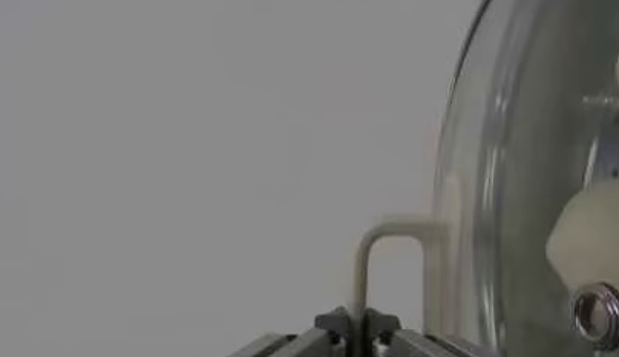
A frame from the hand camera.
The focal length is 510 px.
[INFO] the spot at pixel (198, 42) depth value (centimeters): 49
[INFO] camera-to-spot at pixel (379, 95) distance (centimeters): 49
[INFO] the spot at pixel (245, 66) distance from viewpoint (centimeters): 49
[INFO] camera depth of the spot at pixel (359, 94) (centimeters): 49
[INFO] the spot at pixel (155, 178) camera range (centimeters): 49
